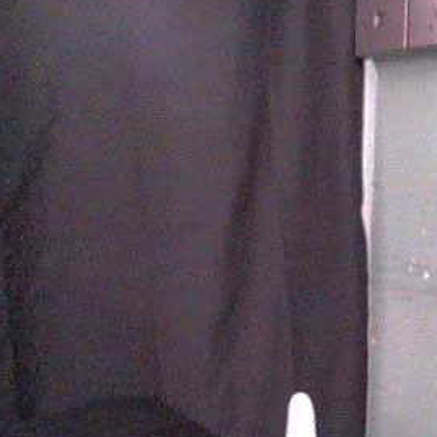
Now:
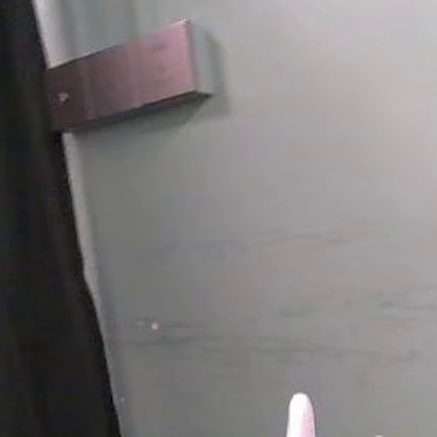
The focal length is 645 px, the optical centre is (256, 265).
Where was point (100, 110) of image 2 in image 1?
[417, 39]
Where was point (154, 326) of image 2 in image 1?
[425, 274]
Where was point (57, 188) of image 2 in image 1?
[351, 115]
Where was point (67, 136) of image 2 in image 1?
[368, 62]
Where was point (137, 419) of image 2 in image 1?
[386, 362]
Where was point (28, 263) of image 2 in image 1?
[310, 188]
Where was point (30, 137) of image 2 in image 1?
[333, 60]
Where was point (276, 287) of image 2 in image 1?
out of view
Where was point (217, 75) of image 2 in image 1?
out of view
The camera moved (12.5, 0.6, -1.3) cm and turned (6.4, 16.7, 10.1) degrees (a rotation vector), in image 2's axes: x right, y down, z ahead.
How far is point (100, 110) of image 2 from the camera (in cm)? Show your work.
Same point in image 1: (417, 39)
Lens distortion: small
Corrected for the turn = (417, 39) rotated by (-6.4, -16.7, -10.1) degrees = (191, 114)
Shift in x = 191 - 100 = 91 px
Pixels from centre = 191 - 256 = -65 px
Depth = (focal length * move right - pixels from centre * move ahead) / shift = (645 * 12.5 - (-65) * (-1.3)) / 91 = (8062.5 - 84.5) / 91 = 7978 / 91 = 87.7 cm
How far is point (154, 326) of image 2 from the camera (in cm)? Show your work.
Same point in image 1: (425, 274)
Lens distortion: small
Corrected for the turn = (425, 274) rotated by (-6.4, -16.7, -10.1) degrees = (240, 332)
Shift in x = 240 - 154 = 86 px
Pixels from centre = 240 - 256 = -16 px
Depth = (focal length * move right - pixels from centre * move ahead) / shift = (645 * 12.5 - (-16) * (-1.3)) / 86 = (8062.5 - 20.8) / 86 = 8041.7 / 86 = 93.5 cm
